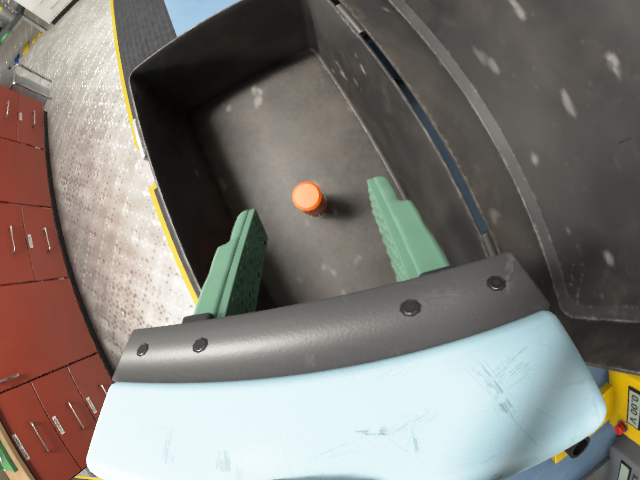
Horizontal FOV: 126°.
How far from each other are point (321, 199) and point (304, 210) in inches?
0.71

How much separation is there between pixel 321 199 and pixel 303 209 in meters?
0.018

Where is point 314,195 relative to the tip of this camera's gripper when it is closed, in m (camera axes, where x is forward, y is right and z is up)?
(0.101, -0.002, 0.023)

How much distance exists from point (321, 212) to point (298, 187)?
2.22 inches

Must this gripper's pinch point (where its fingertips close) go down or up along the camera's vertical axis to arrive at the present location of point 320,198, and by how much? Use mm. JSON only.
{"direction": "up", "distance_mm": 20}

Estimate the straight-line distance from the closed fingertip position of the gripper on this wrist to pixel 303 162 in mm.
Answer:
184

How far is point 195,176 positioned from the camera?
285 mm

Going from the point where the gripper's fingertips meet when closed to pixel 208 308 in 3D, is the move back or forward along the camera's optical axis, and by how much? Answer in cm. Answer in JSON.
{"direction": "back", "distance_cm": 5.8}

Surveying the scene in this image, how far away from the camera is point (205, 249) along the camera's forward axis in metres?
0.240

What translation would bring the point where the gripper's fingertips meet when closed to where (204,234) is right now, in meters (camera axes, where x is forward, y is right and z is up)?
(0.099, -0.102, -0.011)

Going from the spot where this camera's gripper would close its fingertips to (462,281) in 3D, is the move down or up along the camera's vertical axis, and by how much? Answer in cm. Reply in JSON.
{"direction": "down", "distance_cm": 2.5}

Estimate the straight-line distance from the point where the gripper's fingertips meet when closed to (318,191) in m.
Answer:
0.104

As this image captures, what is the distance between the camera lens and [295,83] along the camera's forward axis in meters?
0.322

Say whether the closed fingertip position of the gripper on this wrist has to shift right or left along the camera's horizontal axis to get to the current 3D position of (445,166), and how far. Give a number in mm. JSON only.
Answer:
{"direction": "right", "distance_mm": 92}

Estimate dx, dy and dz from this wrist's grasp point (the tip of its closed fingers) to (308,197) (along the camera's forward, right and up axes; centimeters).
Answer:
(10.1, -0.7, 2.1)

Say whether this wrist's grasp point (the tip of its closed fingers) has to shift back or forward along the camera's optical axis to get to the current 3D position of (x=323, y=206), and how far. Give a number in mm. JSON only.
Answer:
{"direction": "forward", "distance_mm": 131}

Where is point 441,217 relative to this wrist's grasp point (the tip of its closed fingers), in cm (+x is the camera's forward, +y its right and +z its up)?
(8.9, 11.0, 0.4)

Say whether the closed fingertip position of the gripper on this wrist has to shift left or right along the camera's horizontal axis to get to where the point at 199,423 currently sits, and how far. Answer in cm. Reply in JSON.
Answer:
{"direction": "left", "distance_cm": 2.1}

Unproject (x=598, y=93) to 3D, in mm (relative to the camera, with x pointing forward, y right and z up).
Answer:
(95, 157, 82)

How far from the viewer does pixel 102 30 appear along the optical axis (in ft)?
4.581
